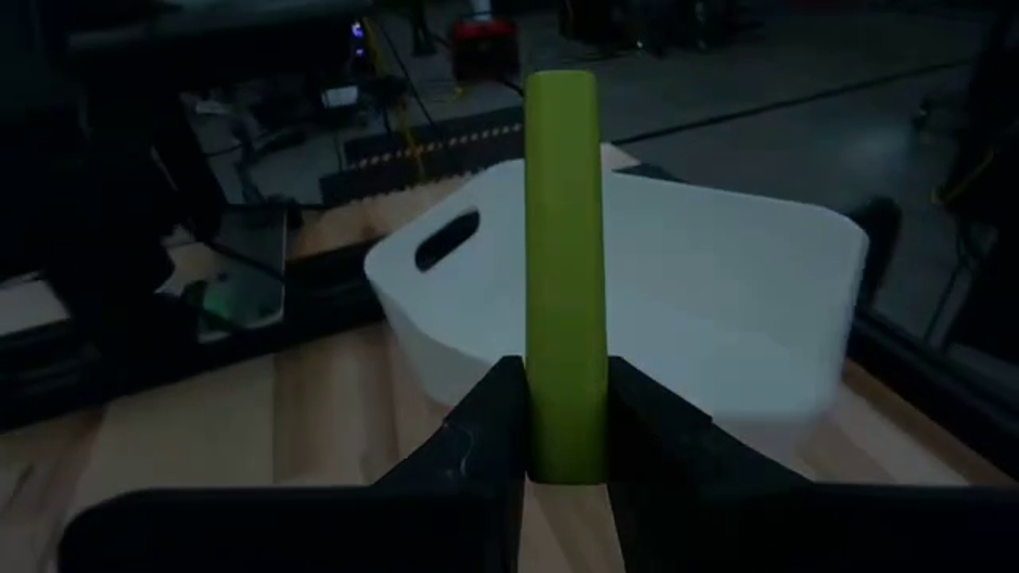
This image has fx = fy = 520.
### Estimate the physical length of the yellow-green bar block from the picture. Round it. Write numbers in words.
eight centimetres

### If you measured from the camera, would the white bin or the yellow-green bar block be closer?
the yellow-green bar block

### Planning a pinch grasp: is the yellow-green bar block narrower than the 3.4 centimetres finger gap?
yes

